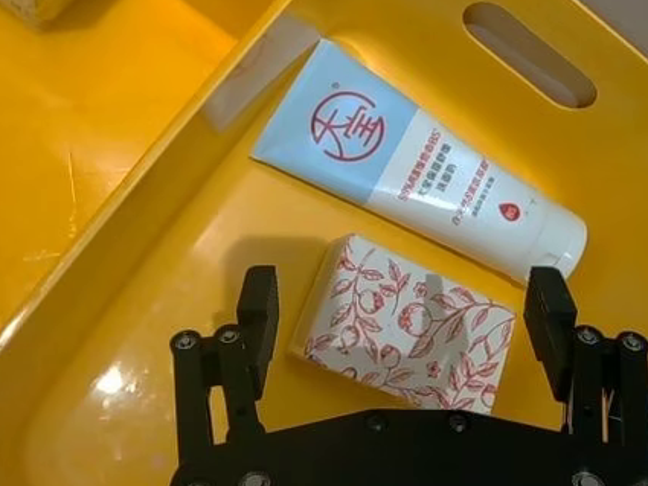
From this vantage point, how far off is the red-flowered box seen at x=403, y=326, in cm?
That's 28.4 centimeters.
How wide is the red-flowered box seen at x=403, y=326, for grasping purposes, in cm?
The red-flowered box seen at x=403, y=326: about 6.0 centimeters.
